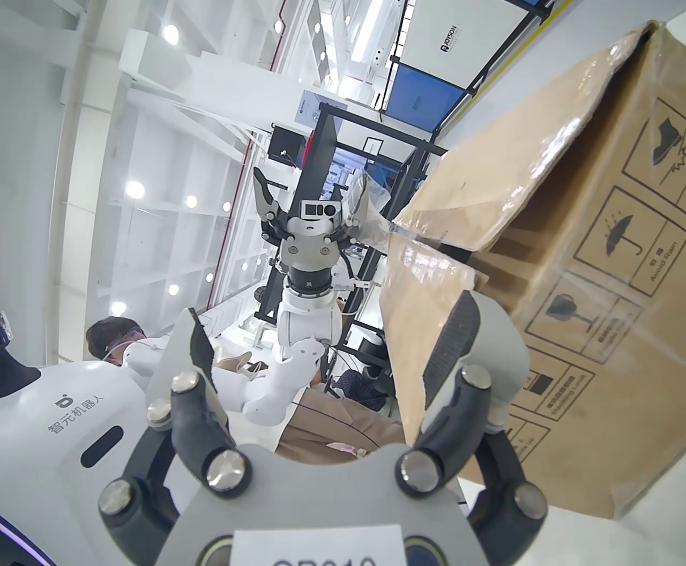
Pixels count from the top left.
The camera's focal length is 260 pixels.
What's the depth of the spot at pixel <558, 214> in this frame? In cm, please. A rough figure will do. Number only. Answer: 11
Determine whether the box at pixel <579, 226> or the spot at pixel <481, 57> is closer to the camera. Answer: box at pixel <579, 226>
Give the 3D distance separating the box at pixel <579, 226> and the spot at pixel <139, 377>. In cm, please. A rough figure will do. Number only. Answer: 69
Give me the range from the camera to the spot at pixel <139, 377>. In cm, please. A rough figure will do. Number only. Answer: 52
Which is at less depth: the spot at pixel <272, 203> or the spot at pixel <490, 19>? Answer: spot at pixel <272, 203>
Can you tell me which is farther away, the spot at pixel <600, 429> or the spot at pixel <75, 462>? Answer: spot at pixel <75, 462>
